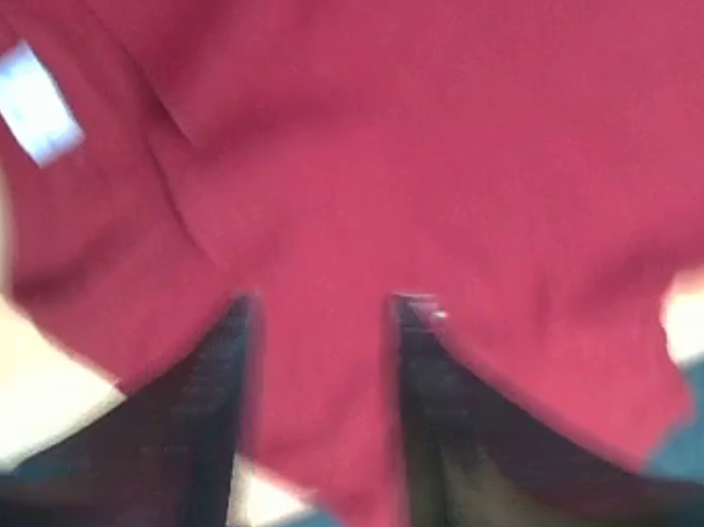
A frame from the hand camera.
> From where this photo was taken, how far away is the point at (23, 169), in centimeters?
26.9
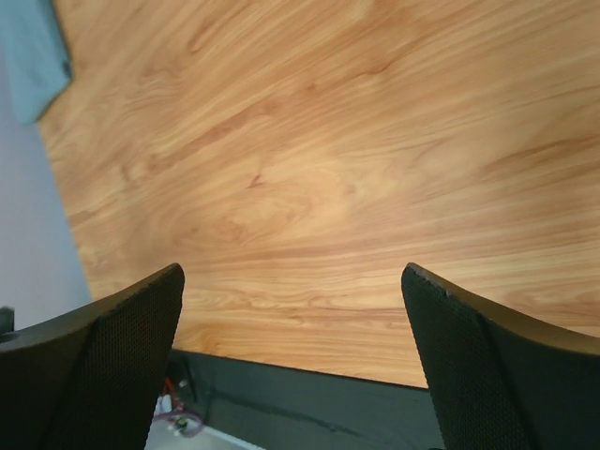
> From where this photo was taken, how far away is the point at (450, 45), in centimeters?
22.4
